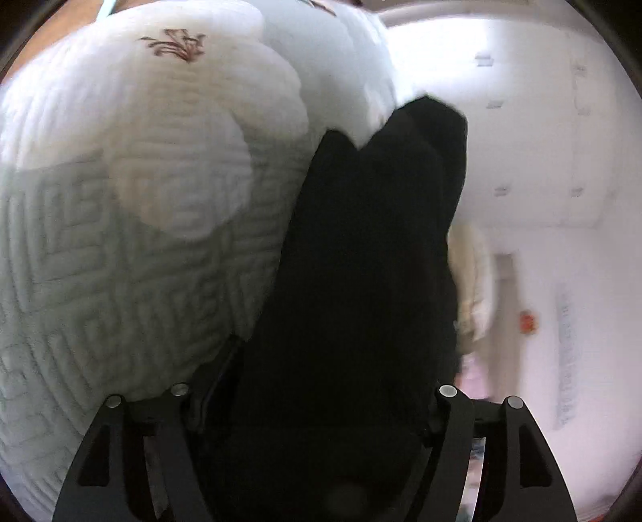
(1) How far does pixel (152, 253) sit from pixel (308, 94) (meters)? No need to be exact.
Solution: 0.14
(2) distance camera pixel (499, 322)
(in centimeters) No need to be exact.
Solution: 149
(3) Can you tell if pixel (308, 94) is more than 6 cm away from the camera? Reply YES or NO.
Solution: YES
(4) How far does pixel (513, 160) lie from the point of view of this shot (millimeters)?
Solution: 1423
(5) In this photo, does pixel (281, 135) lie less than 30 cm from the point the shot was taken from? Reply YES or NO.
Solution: YES
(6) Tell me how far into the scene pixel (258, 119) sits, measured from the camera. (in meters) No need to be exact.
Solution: 0.10
